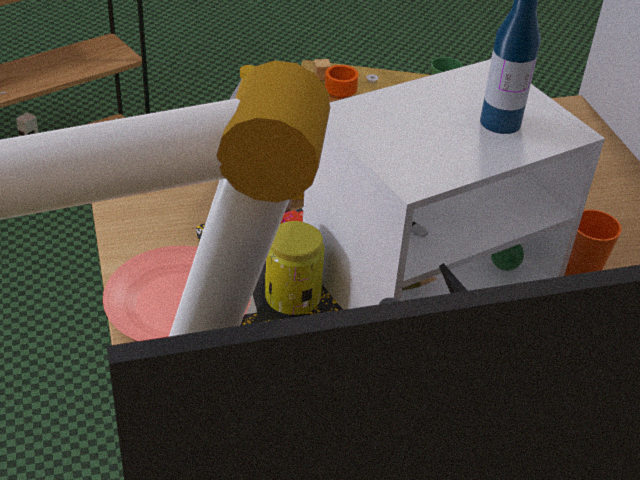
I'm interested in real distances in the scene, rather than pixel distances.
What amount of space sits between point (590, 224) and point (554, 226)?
0.463 feet

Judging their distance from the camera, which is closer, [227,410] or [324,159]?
[227,410]

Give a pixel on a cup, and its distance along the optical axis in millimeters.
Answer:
(590, 248), 1487 millimeters

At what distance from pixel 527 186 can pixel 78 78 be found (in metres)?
1.801

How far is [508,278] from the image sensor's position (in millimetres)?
1538

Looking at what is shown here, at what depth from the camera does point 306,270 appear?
55.29 inches

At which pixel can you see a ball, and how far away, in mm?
(508, 258), 1517 mm

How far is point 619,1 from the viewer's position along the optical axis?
6.030ft

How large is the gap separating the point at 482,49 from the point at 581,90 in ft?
6.190

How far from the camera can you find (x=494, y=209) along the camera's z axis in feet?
4.749

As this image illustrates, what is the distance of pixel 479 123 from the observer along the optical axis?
4.503ft

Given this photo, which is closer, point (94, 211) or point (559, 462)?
point (559, 462)

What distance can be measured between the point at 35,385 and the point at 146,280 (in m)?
1.042

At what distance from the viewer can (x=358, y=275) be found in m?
1.399

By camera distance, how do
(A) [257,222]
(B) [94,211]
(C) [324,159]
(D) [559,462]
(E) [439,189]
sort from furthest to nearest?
(B) [94,211]
(C) [324,159]
(E) [439,189]
(D) [559,462]
(A) [257,222]

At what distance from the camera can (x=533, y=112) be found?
1.403 metres

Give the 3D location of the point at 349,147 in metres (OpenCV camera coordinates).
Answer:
(0.041, -0.127, 1.307)

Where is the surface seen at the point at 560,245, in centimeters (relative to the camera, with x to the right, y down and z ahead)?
(37.8, 0.9, 149.6)

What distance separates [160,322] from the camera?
4.702 feet
